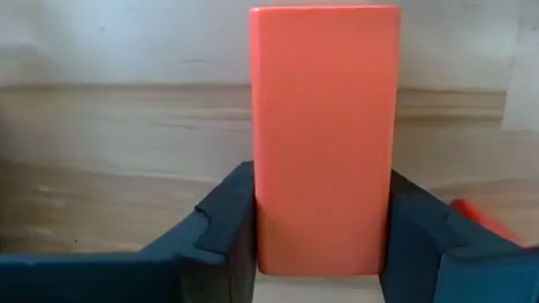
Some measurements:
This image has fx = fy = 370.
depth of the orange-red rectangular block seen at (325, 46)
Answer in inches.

2.9 inches

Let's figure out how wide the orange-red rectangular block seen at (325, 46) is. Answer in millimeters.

28 millimeters

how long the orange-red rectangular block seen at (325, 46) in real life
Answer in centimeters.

5.7 centimeters

